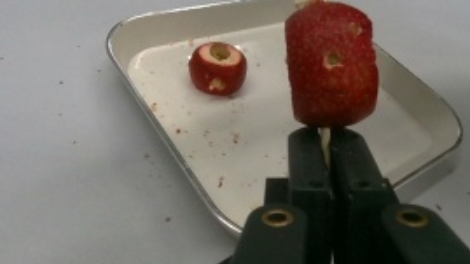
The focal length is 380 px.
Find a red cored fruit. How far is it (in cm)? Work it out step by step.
Location: (217, 63)
Endpoints: (189, 69), (245, 69)
Size in pixels = 245 - 189 = 56 px
True size ≈ 2.8 cm
Depth = focal length * true size / size in pixels = 380 * 2.8 / 56 = 19.0 cm
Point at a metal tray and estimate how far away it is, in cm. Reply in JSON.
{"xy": [222, 132], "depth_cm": 18.1}
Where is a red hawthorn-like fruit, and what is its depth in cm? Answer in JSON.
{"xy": [332, 53], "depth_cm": 7.6}
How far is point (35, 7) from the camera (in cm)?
21.5
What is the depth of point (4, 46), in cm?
18.9
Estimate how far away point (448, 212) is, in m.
0.184
